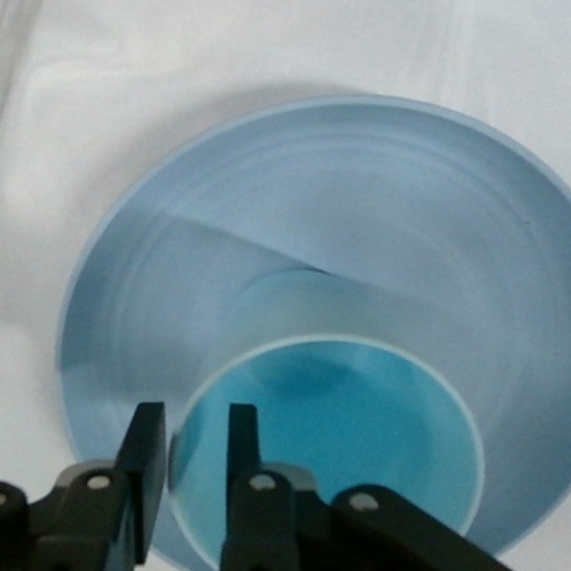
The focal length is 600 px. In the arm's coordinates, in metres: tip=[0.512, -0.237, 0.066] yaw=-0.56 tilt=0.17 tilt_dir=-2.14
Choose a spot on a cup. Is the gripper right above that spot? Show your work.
Cup: at (349, 430)
Going straight down, the gripper lands at: (194, 462)
Gap right in the image ≈ 0.051 m
Gap up in the image ≈ -0.015 m (measured in the arm's xy plane; from this camera angle, the point appears above the landing spot)
Image right, in the arm's axes = (cos(yaw), sin(yaw)) = (cos(-0.56), sin(-0.56)) = (0.847, -0.531)
Image up, in the arm's axes = (-sin(yaw), cos(yaw)) = (0.531, 0.847)
Move = gap right · image right + gap up · image up = 0.051 · (0.847, -0.531) + (-0.015) · (0.531, 0.847) = (0.035, -0.040) m
Goal = tip + move = (0.512, -0.237) + (0.035, -0.040) = (0.547, -0.277) m
Distance to move = √(0.035² + (-0.040)²) = 0.053 m
Lined up (within 0.02 m)? 0.053 ≥ 0.02, so no
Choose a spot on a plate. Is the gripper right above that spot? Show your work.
Plate: at (349, 202)
Going straight down, the gripper lands at: (194, 462)
Gap right in the image ≈ 0.053 m
Gap up in the image ≈ 0.060 m
Image right, in the arm's axes = (cos(yaw), sin(yaw)) = (cos(-0.56), sin(-0.56)) = (0.847, -0.531)
Image up, in the arm's axes = (-sin(yaw), cos(yaw)) = (0.531, 0.847)
Move = gap right · image right + gap up · image up = 0.053 · (0.847, -0.531) + 0.060 · (0.531, 0.847) = (0.077, 0.023) m
Goal = tip + move = (0.512, -0.237) + (0.077, 0.023) = (0.589, -0.214) m
Distance to move = √(0.077² + 0.023²) = 0.080 m
Lined up (within 0.02 m)? 0.080 ≥ 0.02, so no
